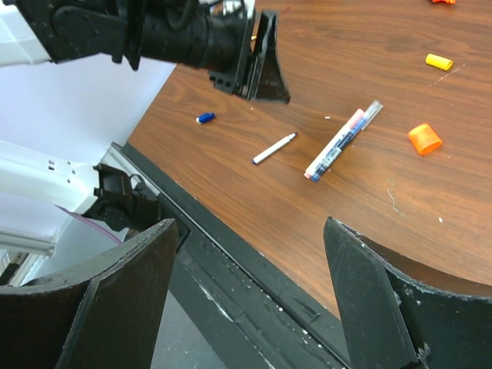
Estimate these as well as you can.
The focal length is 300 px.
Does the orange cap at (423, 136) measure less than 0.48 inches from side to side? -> nope
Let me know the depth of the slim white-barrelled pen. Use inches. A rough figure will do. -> 19
